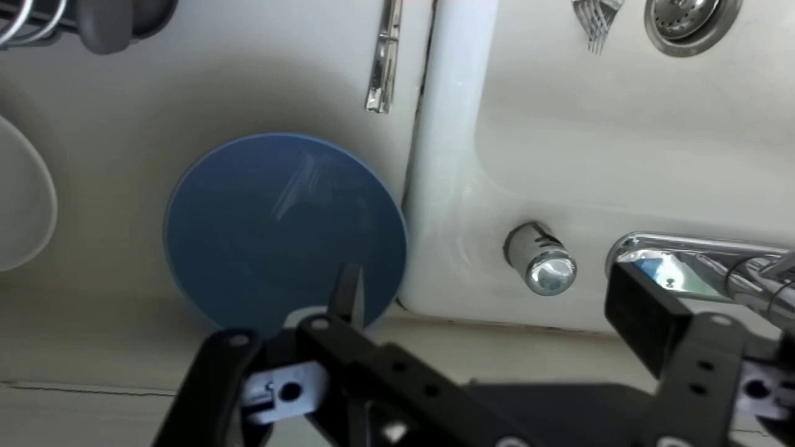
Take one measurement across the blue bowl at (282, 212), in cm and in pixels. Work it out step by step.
Real size ~ 16.5 cm
Edge pixels: (165, 248), (402, 217)
Size in the image = sqrt((402 - 165)**2 + (248 - 217)**2) = 239 px
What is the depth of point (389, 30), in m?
0.33
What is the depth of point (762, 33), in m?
0.55
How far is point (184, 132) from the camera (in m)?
0.35
